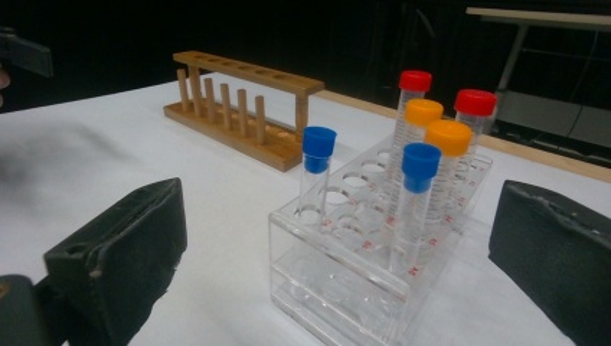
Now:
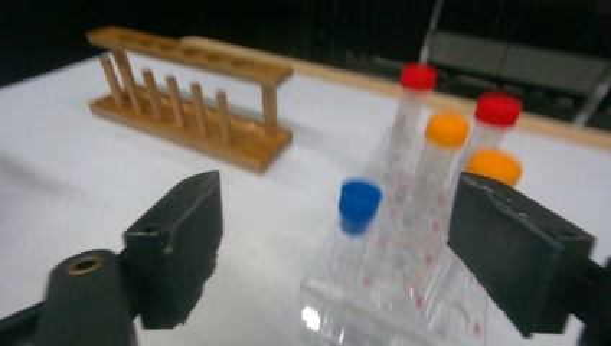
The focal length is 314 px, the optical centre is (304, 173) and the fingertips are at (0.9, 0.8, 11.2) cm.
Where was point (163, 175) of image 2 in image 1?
[205, 161]
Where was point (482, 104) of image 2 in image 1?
[460, 96]
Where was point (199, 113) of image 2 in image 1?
[242, 118]
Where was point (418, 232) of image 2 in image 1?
[391, 202]
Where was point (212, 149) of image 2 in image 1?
[248, 148]
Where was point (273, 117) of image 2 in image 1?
[303, 124]
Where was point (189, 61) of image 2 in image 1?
[241, 73]
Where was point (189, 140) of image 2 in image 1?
[232, 139]
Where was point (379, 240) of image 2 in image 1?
[351, 199]
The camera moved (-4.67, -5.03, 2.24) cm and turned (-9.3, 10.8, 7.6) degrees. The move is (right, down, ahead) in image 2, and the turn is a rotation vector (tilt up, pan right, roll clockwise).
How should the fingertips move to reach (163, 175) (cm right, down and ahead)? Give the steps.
Match in image 1: (205, 161)
Lens distortion: small
Without the rotation = (205, 161) rotated by (9.3, -10.8, -7.6) degrees = (128, 125)
Disparity in y = 125 - 175 = -50 px
Pixels from centre = 125 - 173 = -48 px
Depth = (focal length * move down - pixels from centre * move ahead) / disparity = (314 * (-5.03) - (-48) * 2.24) / (-50) = (-1579.42 - (-107.52)) / (-50) = -1471.9 / (-50) = 29.4 cm
Right of the camera = (x - centre x) * depth / focal length = (163 - 304) * 29.4 / 314 = -13.2 cm
Down from the camera = (y - centre y) * depth / focal length = (175 - 173) * 29.4 / 314 = 0.2 cm
Offset = (right, down, depth) - fingertips = (-13.2, 0.2, 29.4) - (0.9, 0.8, 11.2) = (-14.1, -0.6, 18.2) cm
Is that point where the fingertips would close? no
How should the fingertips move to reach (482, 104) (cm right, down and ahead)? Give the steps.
Match in image 1: (460, 96)
Lens distortion: small
Without the rotation = (460, 96) rotated by (9.3, -10.8, -7.6) degrees = (384, 30)
Disparity in x = 384 - 482 = -98 px
Pixels from centre = 384 - 304 = 80 px
Depth = (focal length * move right - pixels from centre * move ahead) / disparity = (314 * (-4.67) - 80 * 2.24) / (-98) = (-1466.38 - 179.2) / (-98) = -1645.58 / (-98) = 16.8 cm
Right of the camera = (x - centre x) * depth / focal length = (482 - 304) * 16.8 / 314 = 9.5 cm
Down from the camera = (y - centre y) * depth / focal length = (104 - 173) * 16.8 / 314 = -3.7 cm
Offset = (right, down, depth) - fingertips = (9.5, -3.7, 16.8) - (0.9, 0.8, 11.2) = (8.6, -4.5, 5.6) cm
Is that point where the fingertips would close? no
